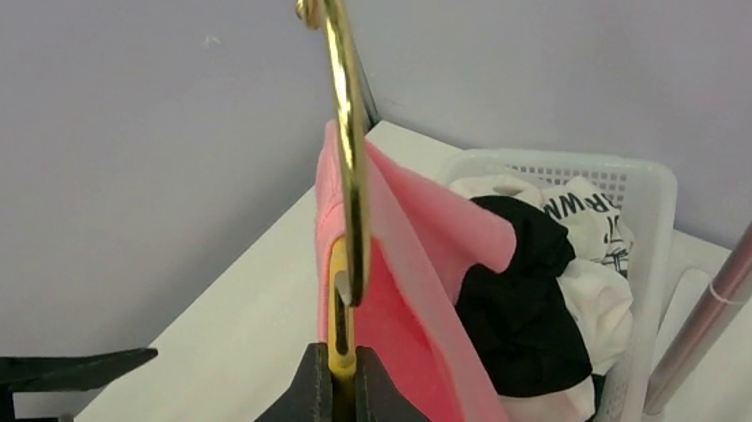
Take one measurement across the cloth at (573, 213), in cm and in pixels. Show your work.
Real span ~ 18.7 cm
Edge pixels: (492, 170), (632, 245)
Apparent span = sqrt((632 - 492)**2 + (245 - 170)**2) = 159 px
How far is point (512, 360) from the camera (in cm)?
48.1
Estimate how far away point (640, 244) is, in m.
0.566
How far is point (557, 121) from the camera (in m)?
0.661
